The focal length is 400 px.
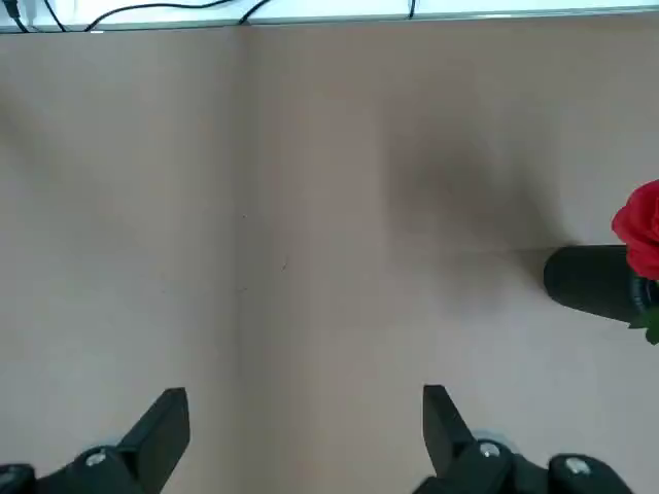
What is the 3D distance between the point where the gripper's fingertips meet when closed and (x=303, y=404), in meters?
0.507

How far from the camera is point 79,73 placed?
0.632 m

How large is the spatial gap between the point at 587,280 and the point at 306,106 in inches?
18.51

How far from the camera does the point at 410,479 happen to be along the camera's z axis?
622 millimetres

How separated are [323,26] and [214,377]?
582mm

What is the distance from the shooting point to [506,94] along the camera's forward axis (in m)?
0.625

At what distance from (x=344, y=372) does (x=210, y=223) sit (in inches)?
12.35

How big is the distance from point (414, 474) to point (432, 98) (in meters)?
0.594

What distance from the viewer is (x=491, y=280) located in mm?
623

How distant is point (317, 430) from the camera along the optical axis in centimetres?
62.4

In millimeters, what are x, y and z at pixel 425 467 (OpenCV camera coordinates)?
(149, 345, 622)

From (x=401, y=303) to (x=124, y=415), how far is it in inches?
18.57

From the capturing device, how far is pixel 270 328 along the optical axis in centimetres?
62.5

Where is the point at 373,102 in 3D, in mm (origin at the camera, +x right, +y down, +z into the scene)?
(67, -231, 627)

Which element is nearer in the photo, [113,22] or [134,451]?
[134,451]

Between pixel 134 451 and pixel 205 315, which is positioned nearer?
pixel 134 451

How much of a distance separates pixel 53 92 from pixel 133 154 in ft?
0.542

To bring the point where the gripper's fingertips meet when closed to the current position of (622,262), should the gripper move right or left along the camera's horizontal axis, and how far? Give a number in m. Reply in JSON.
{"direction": "right", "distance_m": 0.344}

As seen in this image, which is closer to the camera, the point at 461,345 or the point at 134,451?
the point at 134,451

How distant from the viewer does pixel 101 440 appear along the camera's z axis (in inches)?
24.62

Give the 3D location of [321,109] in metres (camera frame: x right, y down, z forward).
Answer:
(-0.014, -0.220, 0.628)

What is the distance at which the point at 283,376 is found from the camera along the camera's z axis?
2.050 ft

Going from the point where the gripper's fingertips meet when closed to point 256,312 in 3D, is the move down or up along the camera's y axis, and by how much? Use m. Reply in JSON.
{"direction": "down", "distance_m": 0.045}

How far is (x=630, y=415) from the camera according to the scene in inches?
24.39

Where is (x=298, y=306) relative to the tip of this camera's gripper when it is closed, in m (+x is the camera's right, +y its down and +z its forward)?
(-0.043, 0.035, 0.470)
